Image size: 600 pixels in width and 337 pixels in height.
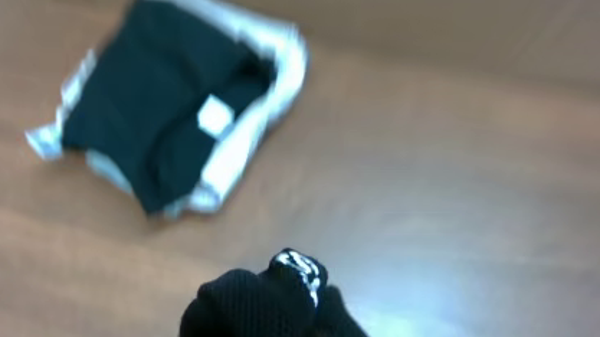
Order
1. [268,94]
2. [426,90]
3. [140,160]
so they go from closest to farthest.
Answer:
[140,160] → [268,94] → [426,90]

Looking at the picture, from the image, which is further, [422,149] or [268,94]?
[422,149]

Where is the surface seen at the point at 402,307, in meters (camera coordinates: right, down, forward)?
(0.119, 0.163, 0.563)

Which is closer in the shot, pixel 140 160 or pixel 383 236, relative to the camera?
pixel 140 160

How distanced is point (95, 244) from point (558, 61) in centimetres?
66.8

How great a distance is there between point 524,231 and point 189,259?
423 mm

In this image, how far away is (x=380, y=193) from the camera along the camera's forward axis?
0.624 meters

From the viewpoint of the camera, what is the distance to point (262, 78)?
545mm

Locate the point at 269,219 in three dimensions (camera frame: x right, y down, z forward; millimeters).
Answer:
(-40, 65, 602)

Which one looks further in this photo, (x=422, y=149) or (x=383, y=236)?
(x=422, y=149)

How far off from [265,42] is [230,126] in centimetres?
14.6

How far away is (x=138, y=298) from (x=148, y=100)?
0.781ft

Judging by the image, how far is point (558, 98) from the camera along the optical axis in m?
0.697

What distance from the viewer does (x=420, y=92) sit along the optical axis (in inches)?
27.29

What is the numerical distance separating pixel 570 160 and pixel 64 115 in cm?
65.5

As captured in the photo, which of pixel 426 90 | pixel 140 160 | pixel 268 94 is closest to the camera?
pixel 140 160

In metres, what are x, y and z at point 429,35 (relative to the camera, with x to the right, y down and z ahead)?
(0.181, -0.188, 0.662)

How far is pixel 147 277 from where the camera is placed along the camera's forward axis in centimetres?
56.4

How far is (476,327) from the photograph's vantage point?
1.830 ft

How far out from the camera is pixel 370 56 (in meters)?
0.719

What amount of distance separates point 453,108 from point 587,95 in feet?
0.659

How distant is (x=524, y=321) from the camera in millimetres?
563

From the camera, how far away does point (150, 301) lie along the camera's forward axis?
1.815 ft
